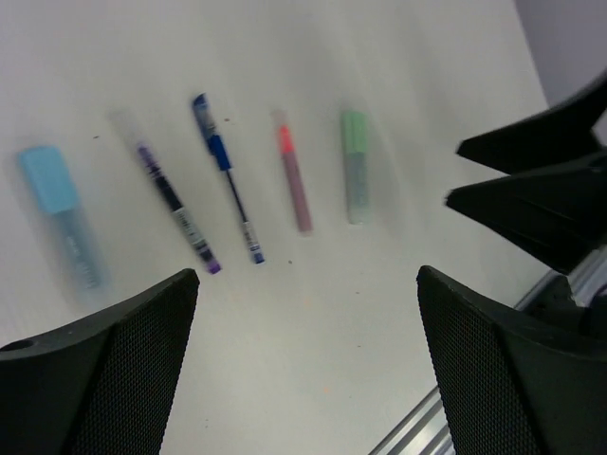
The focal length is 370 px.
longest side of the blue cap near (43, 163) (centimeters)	5
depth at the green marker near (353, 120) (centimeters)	38
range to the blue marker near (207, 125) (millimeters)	307
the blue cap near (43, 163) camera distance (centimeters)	24
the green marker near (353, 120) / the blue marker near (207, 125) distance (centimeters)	15
